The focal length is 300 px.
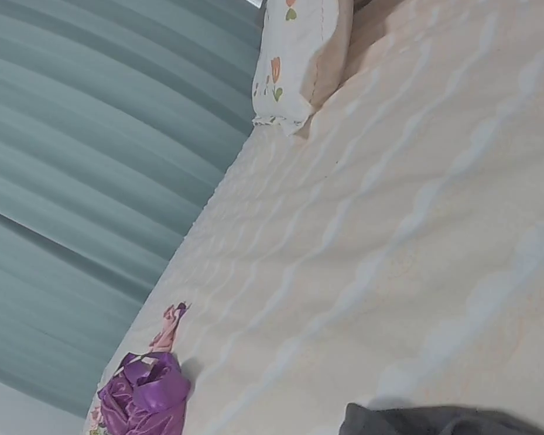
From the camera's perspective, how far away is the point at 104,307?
1.67 metres

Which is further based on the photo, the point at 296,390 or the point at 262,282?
the point at 262,282

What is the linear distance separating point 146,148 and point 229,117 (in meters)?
0.42

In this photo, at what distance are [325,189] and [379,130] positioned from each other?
0.08 meters

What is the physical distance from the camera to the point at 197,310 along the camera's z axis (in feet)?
1.53

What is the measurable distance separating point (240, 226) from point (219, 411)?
1.085 feet

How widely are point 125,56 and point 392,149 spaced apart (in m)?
1.45

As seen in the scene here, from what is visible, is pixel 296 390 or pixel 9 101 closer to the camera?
pixel 296 390

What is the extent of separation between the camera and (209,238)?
0.71 meters

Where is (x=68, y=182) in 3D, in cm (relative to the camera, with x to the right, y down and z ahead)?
(-104.2, -23.8, 141.4)

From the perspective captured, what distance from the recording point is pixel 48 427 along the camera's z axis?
5.818 ft

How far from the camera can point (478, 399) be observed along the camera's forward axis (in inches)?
3.56

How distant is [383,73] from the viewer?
366mm

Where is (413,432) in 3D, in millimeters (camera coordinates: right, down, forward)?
(61, 83, 98)

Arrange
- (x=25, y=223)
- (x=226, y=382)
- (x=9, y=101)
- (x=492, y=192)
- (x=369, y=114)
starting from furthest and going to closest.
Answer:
(x=25, y=223)
(x=9, y=101)
(x=369, y=114)
(x=226, y=382)
(x=492, y=192)

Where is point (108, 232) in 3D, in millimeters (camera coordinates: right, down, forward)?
(-888, 48, 1539)

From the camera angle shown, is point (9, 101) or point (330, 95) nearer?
point (330, 95)

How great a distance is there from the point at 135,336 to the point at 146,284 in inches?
27.72

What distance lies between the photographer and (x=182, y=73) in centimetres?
135.8

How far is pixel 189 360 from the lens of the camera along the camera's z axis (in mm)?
369

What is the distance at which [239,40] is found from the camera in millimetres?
1346

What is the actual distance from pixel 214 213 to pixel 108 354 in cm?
165.0

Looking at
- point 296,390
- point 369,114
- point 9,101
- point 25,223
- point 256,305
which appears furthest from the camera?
point 25,223
